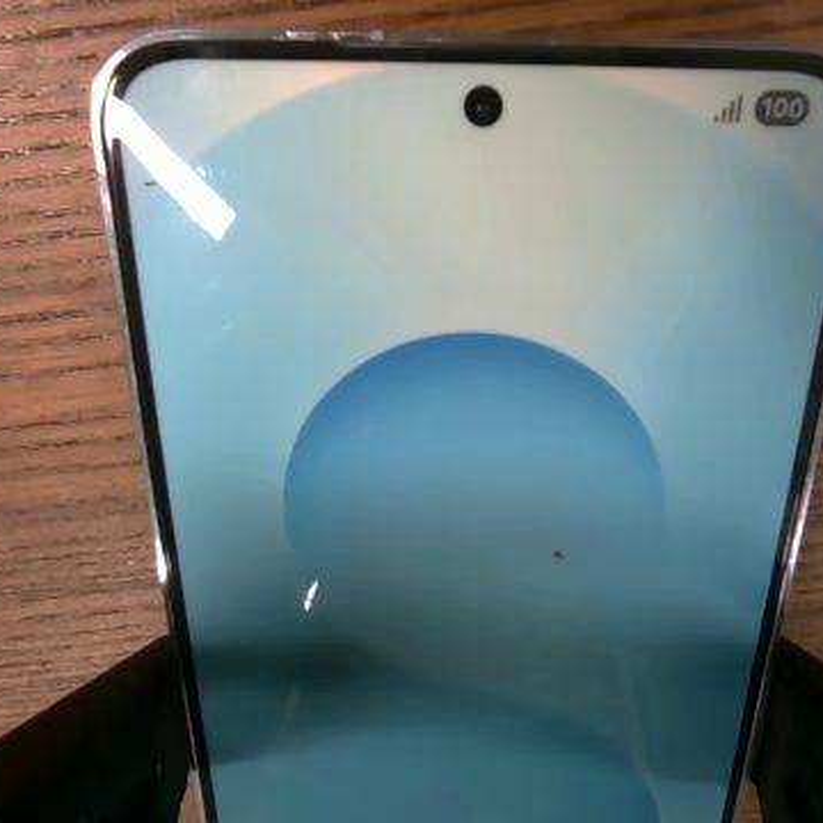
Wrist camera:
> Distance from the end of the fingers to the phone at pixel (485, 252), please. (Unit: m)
0.055 m
